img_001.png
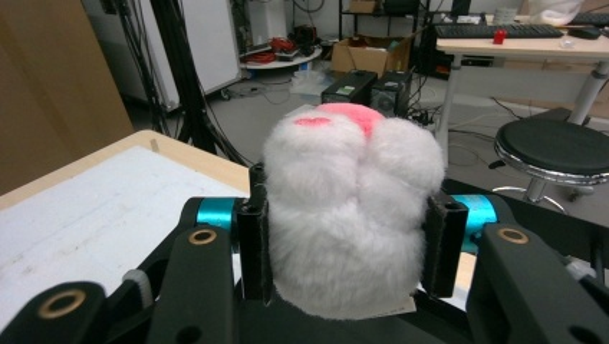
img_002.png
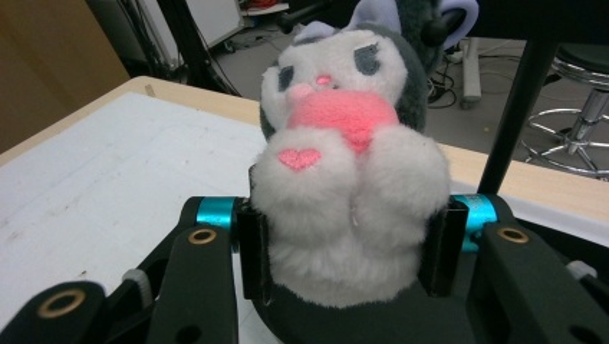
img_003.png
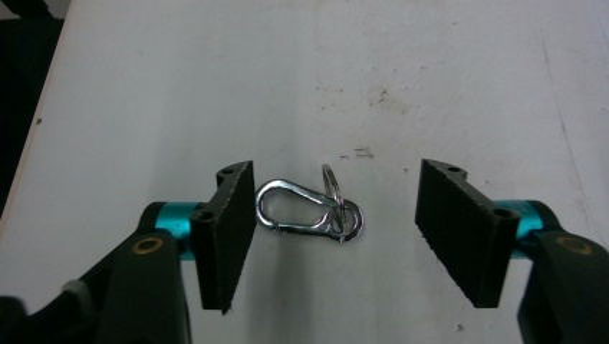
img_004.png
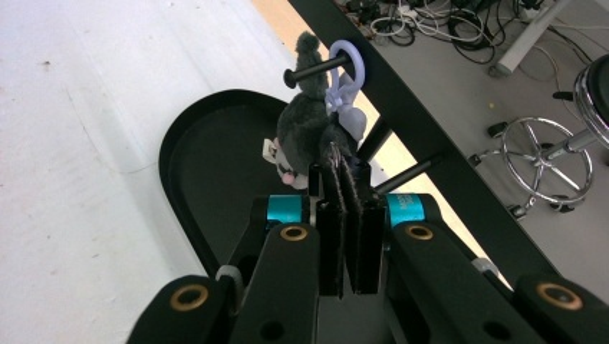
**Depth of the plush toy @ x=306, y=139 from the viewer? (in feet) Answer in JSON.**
{"estimate_ft": 0.7}

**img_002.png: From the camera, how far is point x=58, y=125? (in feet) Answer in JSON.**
{"estimate_ft": 1.8}

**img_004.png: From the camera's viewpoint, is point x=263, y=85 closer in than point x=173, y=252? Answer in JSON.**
{"estimate": false}

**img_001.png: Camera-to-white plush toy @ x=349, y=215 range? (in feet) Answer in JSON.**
{"estimate_ft": 0.3}

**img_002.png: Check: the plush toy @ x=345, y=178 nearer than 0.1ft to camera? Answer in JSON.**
{"estimate": false}

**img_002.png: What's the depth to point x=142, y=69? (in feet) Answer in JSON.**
{"estimate_ft": 7.4}

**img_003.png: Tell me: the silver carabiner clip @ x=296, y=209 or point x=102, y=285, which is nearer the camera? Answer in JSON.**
{"estimate": "point x=102, y=285"}

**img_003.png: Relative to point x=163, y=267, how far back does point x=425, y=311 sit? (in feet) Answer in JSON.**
{"estimate_ft": 0.2}

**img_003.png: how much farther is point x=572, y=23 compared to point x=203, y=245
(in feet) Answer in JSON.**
{"estimate_ft": 0.3}

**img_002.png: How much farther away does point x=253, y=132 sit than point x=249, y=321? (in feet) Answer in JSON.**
{"estimate_ft": 0.6}

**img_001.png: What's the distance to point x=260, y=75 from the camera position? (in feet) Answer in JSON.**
{"estimate_ft": 9.8}

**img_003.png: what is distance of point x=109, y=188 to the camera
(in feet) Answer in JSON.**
{"estimate_ft": 0.5}

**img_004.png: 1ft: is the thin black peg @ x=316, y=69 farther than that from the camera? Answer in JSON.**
{"estimate": false}

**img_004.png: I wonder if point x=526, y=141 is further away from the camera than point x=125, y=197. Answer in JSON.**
{"estimate": true}

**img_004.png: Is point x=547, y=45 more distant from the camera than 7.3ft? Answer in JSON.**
{"estimate": false}

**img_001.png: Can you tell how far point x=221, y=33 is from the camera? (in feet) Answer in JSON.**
{"estimate_ft": 7.7}

